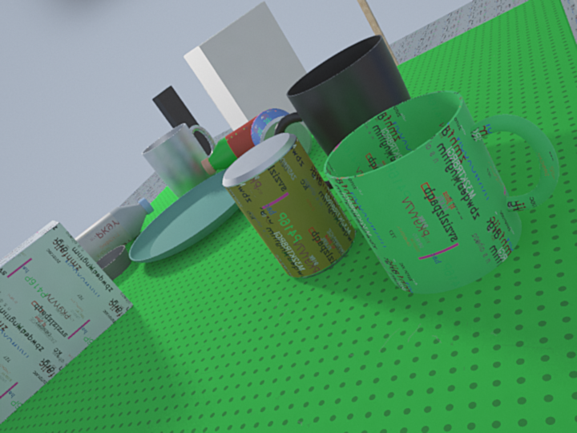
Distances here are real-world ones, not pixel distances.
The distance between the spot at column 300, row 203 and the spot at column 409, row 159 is 0.137 m.
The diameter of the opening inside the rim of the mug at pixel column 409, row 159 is 0.095 m.
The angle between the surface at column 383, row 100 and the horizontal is 87 degrees.
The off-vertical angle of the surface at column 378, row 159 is 0 degrees.
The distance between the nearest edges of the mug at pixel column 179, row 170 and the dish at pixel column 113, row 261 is 0.172 m.
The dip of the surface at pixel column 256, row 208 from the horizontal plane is 90 degrees.
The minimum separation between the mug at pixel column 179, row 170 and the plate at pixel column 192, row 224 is 0.064 m.
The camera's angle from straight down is 69 degrees.
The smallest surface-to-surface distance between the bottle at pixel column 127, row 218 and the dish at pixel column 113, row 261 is 0.045 m.
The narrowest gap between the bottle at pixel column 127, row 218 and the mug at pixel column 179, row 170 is 0.051 m.
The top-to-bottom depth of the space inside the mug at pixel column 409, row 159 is 0.095 m.
